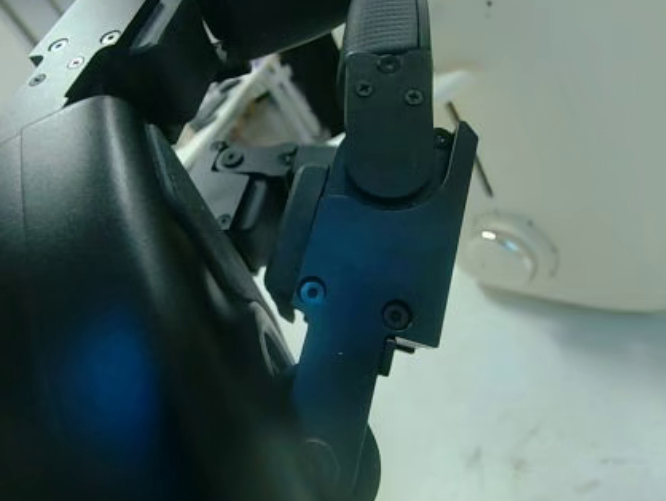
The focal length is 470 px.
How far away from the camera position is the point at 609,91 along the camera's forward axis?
0.15 meters

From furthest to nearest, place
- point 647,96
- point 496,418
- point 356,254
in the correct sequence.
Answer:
point 496,418 → point 647,96 → point 356,254

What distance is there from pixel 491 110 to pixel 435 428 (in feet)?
0.48

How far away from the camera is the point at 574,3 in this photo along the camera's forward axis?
0.14 meters

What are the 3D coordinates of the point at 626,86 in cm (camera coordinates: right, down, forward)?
(9.2, -5.1, 15.3)

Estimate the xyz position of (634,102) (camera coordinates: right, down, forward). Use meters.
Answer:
(0.096, -0.047, 0.156)

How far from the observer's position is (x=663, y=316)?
0.21 m

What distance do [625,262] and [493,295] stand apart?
87 mm

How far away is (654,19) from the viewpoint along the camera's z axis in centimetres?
14.3

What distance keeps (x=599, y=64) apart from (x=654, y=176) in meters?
0.05

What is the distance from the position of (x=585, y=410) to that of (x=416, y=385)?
3.19 inches

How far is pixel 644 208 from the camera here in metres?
0.17

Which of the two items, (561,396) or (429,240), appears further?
(561,396)

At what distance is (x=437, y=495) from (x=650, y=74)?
176 millimetres

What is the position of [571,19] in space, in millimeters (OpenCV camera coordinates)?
(71, -69, 143)

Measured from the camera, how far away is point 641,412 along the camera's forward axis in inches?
7.47

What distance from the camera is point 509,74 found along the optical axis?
15.9 cm

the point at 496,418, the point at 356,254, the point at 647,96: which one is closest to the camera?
the point at 356,254

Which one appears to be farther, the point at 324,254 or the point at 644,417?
the point at 644,417

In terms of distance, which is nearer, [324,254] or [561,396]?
[324,254]

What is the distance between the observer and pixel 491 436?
215 mm

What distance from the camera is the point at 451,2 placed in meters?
0.15

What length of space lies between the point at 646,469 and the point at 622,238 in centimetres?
8.0
